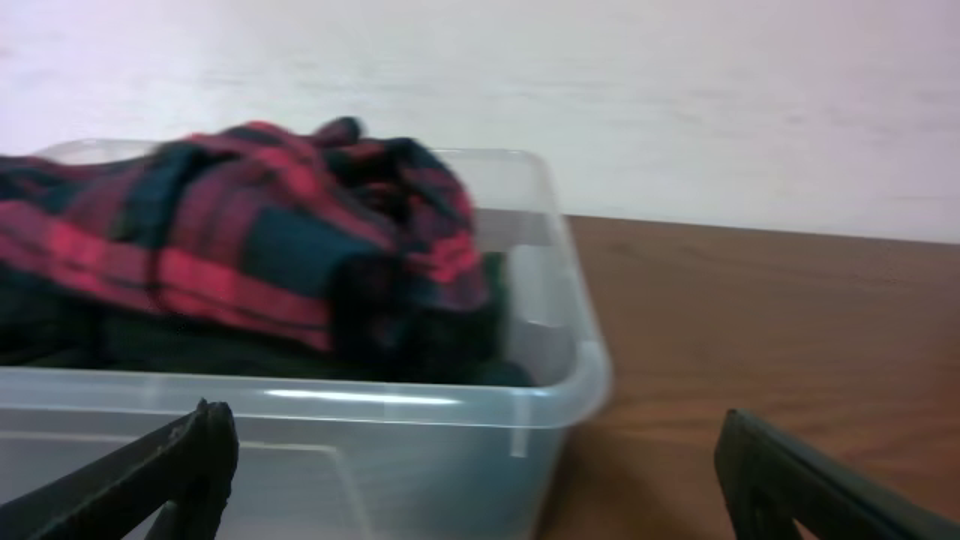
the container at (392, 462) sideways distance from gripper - left 3 cm
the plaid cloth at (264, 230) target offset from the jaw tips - left 7 cm, up 2 cm, forward 8 cm
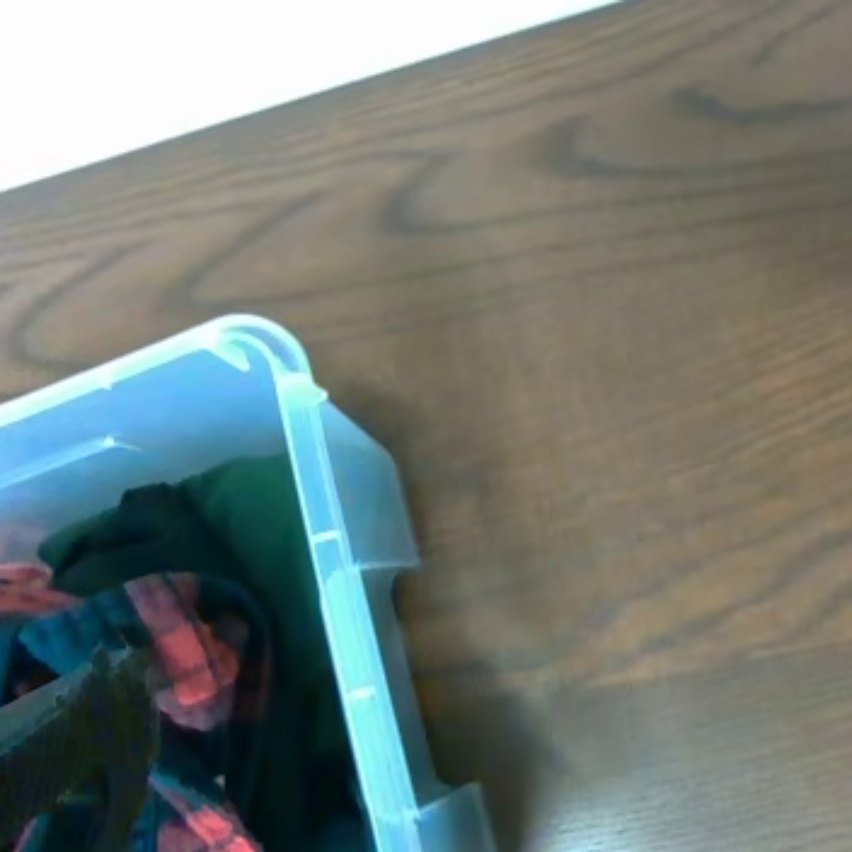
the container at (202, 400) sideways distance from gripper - left 14 cm
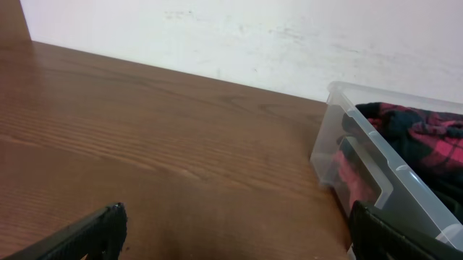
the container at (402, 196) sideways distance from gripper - right 15 cm
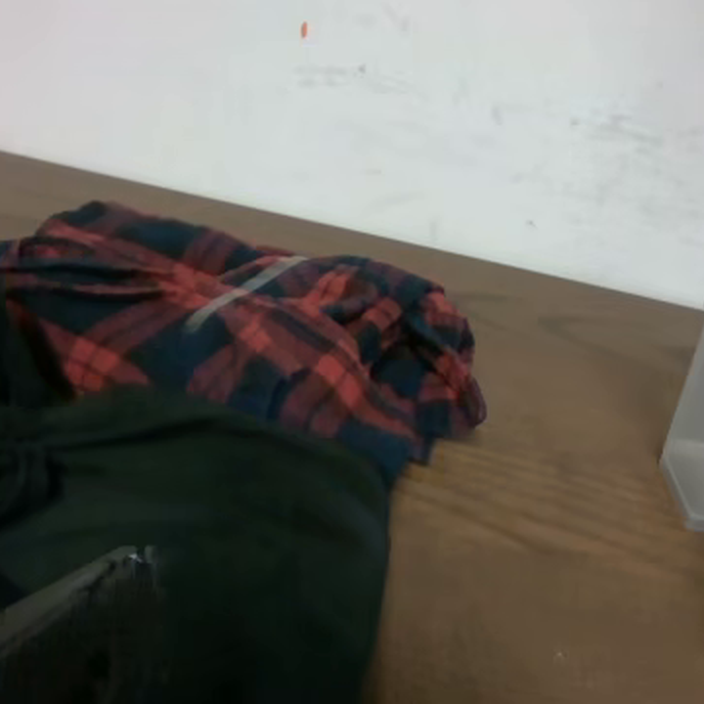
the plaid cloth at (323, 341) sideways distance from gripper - left 6 cm
